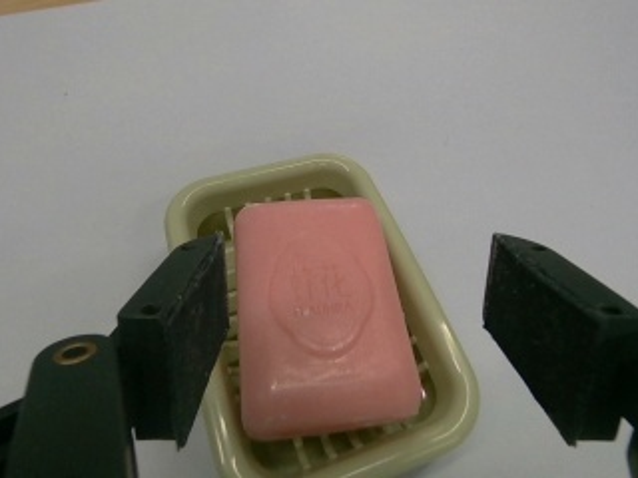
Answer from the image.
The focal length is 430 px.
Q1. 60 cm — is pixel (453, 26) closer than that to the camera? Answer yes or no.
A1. yes

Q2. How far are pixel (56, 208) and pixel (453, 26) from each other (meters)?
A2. 0.275

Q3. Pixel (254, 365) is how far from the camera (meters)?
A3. 0.126

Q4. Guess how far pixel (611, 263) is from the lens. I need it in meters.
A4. 0.206

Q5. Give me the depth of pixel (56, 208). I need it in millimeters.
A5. 201

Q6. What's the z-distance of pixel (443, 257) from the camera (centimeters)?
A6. 20.1

